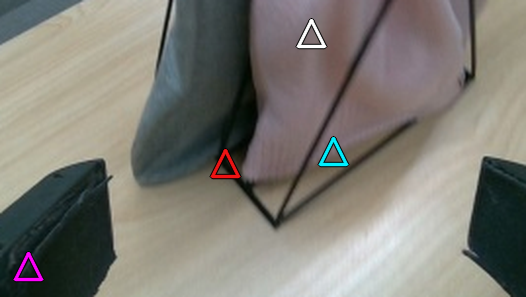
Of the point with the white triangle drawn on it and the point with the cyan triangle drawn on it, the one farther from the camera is the point with the cyan triangle drawn on it.
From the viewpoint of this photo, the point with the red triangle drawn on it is 29.3 centimetres away.
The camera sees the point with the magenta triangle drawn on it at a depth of 6.3 centimetres.
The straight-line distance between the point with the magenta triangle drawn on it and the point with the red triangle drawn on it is 23.0 centimetres.
